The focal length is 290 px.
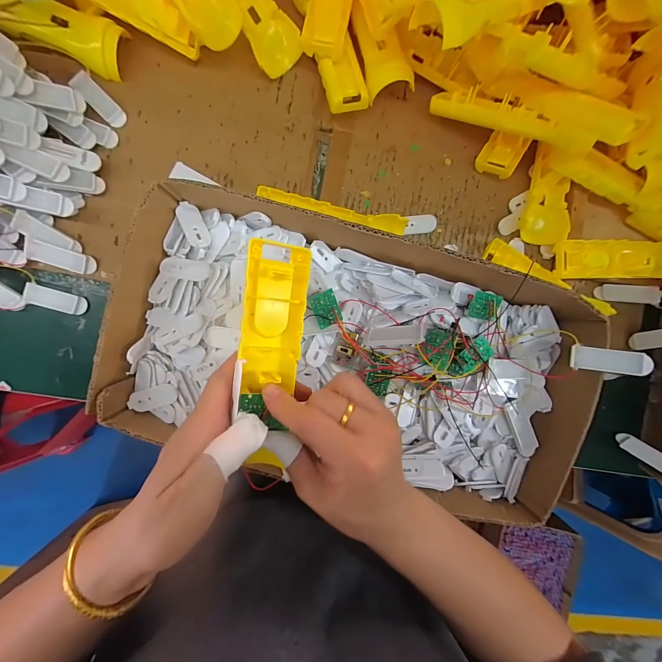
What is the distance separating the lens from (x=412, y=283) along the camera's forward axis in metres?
0.287

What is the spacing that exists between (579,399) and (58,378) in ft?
1.719

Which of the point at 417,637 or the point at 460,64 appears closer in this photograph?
the point at 417,637

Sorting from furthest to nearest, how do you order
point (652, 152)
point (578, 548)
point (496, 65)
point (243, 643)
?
point (578, 548) > point (496, 65) > point (652, 152) > point (243, 643)

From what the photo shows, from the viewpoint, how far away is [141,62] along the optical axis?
31.1 cm

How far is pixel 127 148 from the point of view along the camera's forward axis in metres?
0.309

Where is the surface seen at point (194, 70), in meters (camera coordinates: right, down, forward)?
(-0.150, -0.286, 0.318)

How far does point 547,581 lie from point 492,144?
1.027m

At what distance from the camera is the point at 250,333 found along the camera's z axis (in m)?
0.200

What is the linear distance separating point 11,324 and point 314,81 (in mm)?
426

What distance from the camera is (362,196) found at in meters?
0.333

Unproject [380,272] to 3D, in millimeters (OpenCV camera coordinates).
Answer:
(49, -59, 290)

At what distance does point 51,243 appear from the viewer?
0.957 ft

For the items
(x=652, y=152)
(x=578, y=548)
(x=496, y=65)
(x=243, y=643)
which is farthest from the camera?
(x=578, y=548)

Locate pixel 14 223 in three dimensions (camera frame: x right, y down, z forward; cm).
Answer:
(-31.2, -10.6, 28.5)

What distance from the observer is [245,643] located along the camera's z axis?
0.163 m

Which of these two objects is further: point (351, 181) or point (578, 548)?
point (578, 548)

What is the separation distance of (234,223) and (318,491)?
0.779ft

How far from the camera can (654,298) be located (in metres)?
0.338

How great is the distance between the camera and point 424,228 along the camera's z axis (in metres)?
0.336

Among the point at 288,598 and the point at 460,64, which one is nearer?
the point at 288,598

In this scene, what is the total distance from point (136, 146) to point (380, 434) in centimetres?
37.8

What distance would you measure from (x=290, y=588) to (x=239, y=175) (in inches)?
14.84
